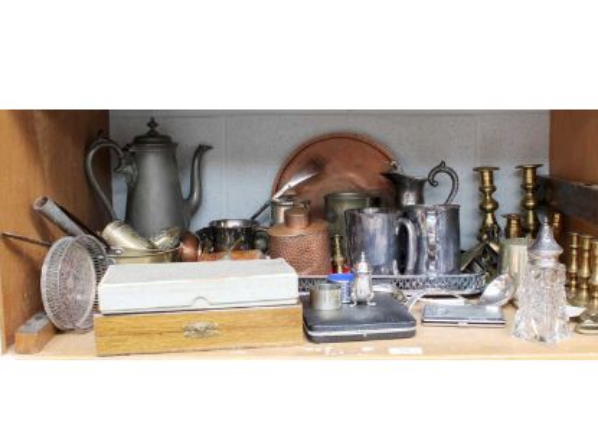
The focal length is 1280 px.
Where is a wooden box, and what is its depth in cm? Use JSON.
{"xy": [199, 330], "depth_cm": 200.1}
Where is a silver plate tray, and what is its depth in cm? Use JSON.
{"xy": [418, 283], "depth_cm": 229.7}
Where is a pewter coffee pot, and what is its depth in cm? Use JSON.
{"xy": [152, 182], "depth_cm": 240.5}
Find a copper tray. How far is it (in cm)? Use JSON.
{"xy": [340, 169], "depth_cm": 254.0}
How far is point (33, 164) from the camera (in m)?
2.15
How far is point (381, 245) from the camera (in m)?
2.29
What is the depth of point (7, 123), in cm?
204.7
